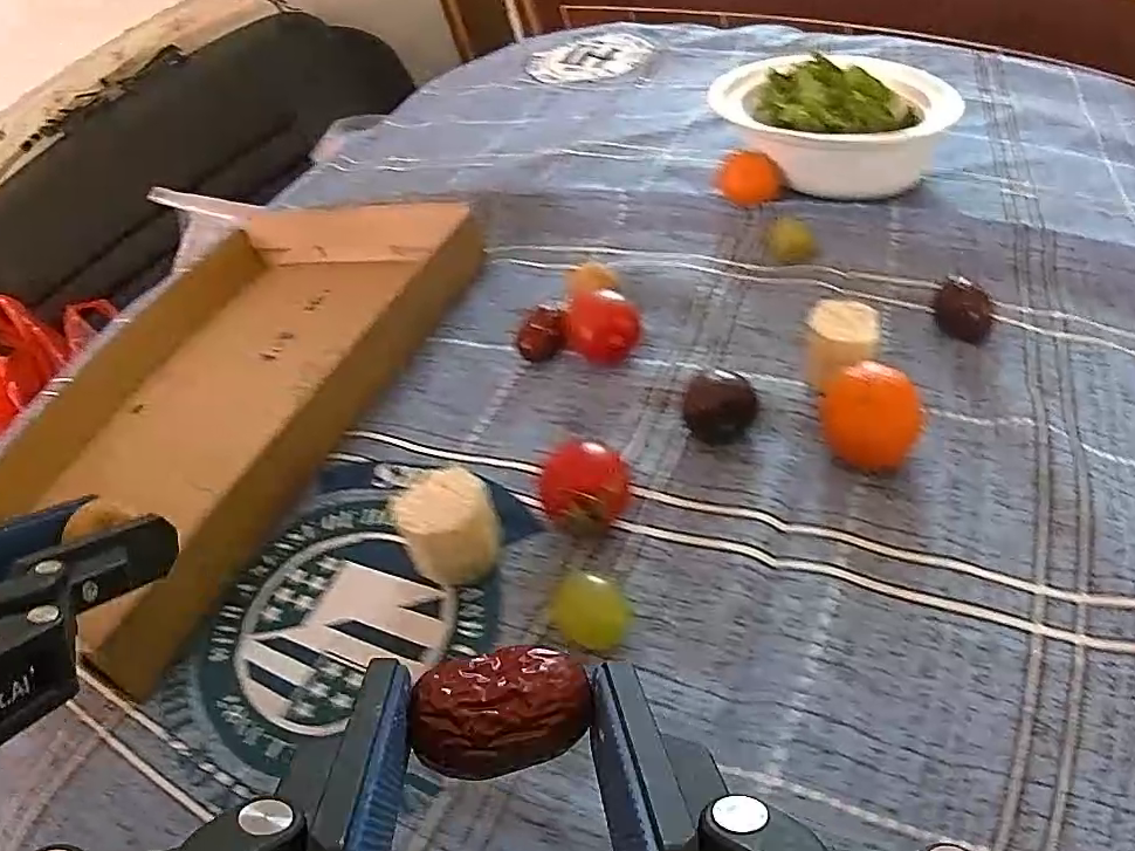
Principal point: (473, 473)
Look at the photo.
Could you estimate the x, y, z coordinates of the wrinkled red jujube relative to the camera? I'd like them in cm, and the axes are x right, y down, z forward.
Answer: (0.1, 3.5, 11.4)
Write the position of the dark plum relative to the camera as x, y, z, in cm, using the axes x right, y down, z forward.
Answer: (8.0, -3.2, 24.7)
xyz of the green grape relative to the camera, in cm, axes x right, y down, z forward.
Answer: (2.8, 3.4, 21.1)
